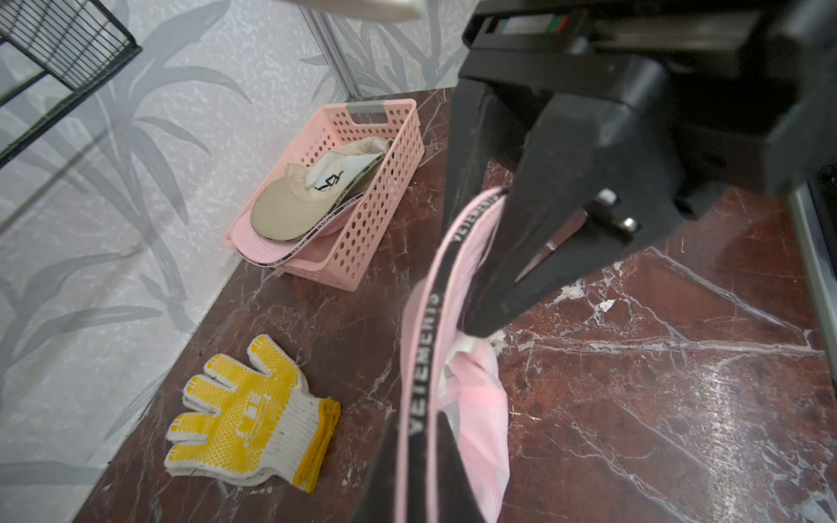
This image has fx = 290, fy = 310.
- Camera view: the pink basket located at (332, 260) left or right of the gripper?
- Confirmed: left.
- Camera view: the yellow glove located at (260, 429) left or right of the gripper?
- Confirmed: left.
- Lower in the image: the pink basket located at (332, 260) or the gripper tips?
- The gripper tips are lower in the image.
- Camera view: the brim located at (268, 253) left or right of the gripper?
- Confirmed: left.
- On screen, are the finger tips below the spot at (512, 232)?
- Yes.
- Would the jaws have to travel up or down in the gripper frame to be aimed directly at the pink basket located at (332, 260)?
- For pointing at the pink basket located at (332, 260), the required vertical shift in the gripper's frame is down.
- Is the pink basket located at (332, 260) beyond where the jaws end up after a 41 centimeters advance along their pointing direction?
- No.
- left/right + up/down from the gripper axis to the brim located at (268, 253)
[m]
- Aligning the claw with the brim located at (268, 253) in the gripper's own frame takes 0.182 meters to the left and 0.069 meters down.
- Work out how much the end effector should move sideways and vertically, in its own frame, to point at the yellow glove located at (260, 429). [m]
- Move 0.178 meters to the left and 0.224 meters down.
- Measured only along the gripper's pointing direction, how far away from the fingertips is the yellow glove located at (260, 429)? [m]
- 0.155 meters from the fingertips.
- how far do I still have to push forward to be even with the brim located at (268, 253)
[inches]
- Approximately 10.4 inches.
